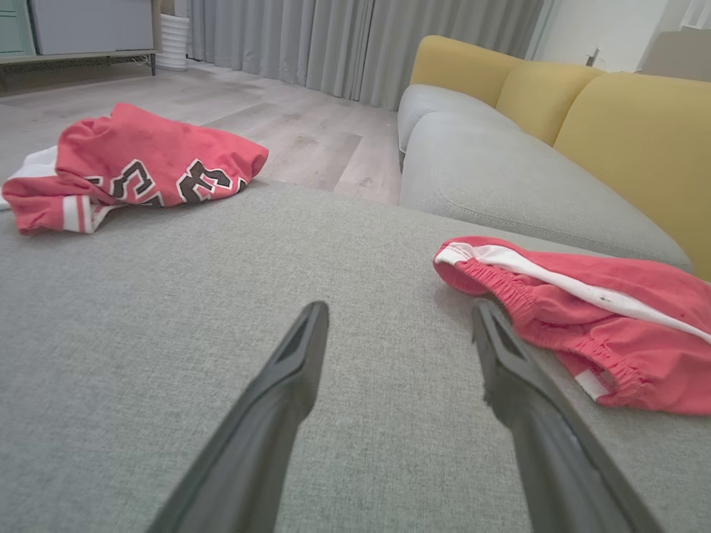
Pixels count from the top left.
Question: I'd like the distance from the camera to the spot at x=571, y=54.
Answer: 221.2 centimetres.

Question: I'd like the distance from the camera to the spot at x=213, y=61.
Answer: 356.3 centimetres.

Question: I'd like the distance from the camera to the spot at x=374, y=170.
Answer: 178.3 centimetres.

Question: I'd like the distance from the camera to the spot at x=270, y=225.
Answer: 33.7 centimetres.

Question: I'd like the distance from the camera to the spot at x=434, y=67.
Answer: 263.3 centimetres.

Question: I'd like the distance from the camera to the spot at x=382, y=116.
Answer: 310.8 centimetres.

